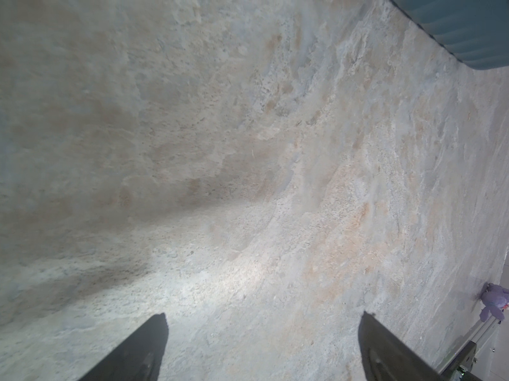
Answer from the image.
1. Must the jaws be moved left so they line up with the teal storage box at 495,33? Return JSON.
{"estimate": false}
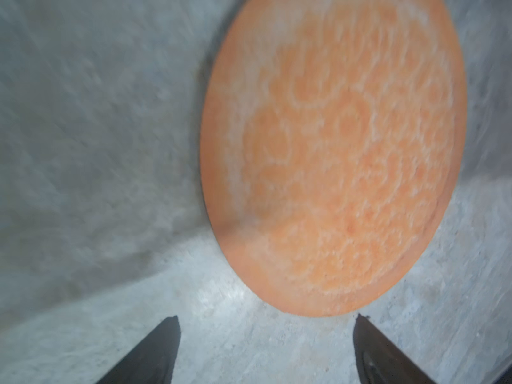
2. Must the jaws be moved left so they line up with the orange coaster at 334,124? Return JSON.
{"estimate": false}
